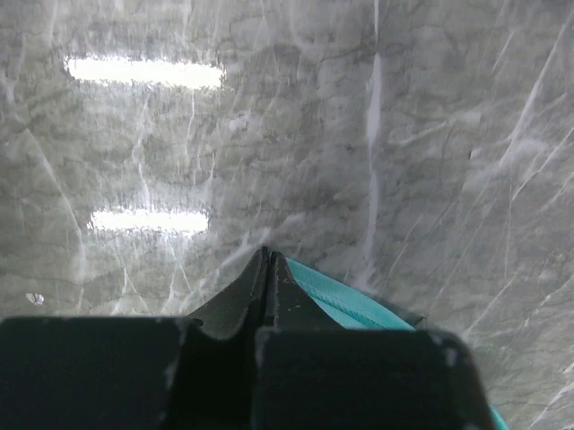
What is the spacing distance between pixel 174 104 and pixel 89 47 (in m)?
0.033

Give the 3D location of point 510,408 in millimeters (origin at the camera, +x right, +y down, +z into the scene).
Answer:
(129, 110, 199)

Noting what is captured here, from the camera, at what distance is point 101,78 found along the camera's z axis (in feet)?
0.401

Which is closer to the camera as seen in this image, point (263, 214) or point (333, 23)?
point (333, 23)

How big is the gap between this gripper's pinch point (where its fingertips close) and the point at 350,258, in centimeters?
3.5

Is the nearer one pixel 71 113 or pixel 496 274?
pixel 71 113

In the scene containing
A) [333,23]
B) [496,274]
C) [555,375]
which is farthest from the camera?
[555,375]

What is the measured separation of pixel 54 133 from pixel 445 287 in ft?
0.581

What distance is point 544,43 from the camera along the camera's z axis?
12.8cm

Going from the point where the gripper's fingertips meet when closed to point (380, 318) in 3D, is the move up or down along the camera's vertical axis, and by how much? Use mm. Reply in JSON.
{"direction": "down", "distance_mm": 30}

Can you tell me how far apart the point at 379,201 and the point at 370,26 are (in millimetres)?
66

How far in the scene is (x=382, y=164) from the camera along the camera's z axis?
14.1cm

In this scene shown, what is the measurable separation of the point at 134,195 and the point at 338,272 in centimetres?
9.2

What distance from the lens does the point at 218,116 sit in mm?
130

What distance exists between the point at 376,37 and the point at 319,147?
43 mm

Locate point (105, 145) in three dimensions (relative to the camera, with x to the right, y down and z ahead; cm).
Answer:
(-6.8, -2.7, 13.1)

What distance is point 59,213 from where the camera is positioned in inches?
5.50

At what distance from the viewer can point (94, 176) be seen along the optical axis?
135mm

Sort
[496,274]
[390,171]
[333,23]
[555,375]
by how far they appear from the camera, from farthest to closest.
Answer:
[555,375] > [496,274] > [390,171] > [333,23]

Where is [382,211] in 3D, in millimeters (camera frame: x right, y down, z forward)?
(41, -2, 148)

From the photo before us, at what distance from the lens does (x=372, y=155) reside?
0.139 m

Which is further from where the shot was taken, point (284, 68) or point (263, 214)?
point (263, 214)

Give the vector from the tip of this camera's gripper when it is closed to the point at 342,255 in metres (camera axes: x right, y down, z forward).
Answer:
(0.031, -0.001, 0.006)

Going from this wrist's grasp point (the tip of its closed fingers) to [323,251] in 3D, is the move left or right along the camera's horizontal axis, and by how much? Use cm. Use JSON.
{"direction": "right", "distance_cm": 2.2}

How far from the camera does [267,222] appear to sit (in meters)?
0.147

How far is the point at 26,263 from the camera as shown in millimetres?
147

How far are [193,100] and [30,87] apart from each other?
5.7 centimetres
